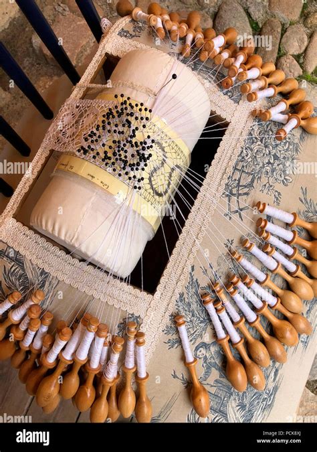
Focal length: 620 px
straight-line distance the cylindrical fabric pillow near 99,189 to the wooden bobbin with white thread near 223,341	19.6 cm
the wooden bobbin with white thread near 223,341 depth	61.9 cm
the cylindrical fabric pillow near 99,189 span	21.2 cm
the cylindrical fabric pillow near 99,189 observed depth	57.6 cm
